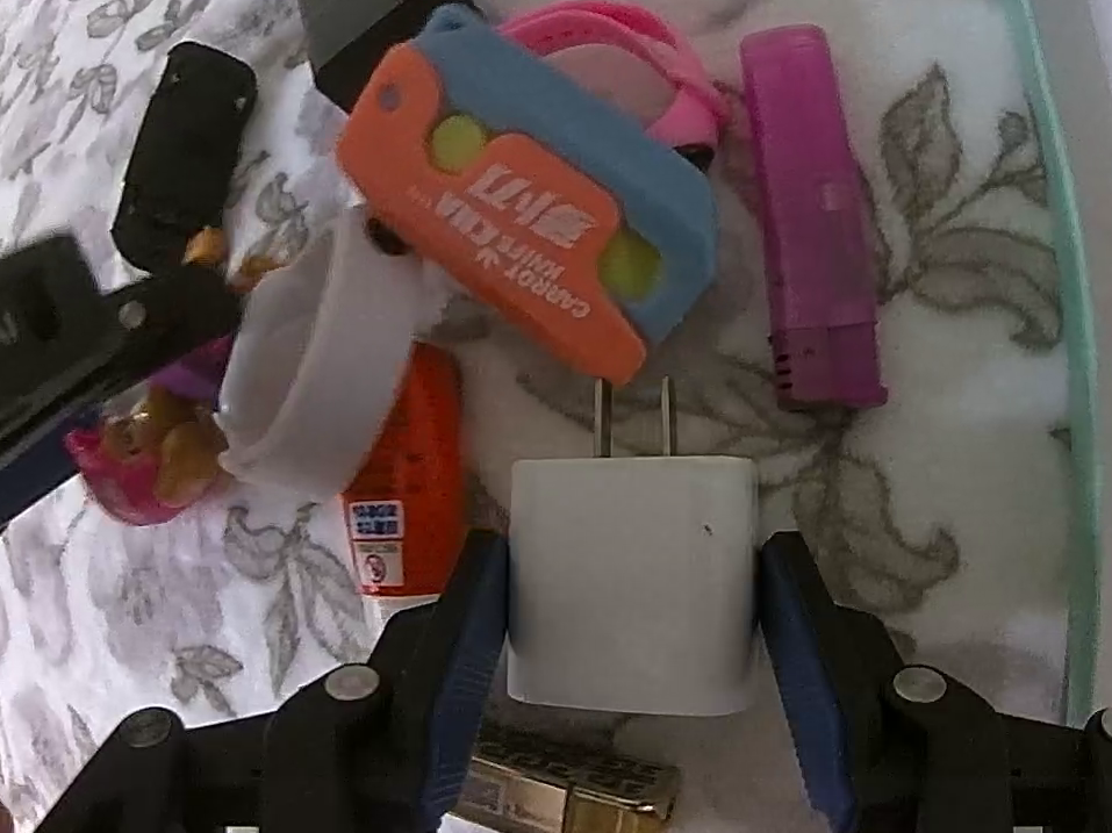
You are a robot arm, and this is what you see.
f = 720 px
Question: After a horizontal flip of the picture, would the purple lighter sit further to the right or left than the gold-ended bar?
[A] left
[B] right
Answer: [A]

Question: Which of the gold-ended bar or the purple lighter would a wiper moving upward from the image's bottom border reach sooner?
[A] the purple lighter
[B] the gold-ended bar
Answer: [B]

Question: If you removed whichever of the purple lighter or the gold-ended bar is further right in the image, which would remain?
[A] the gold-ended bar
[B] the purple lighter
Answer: [A]

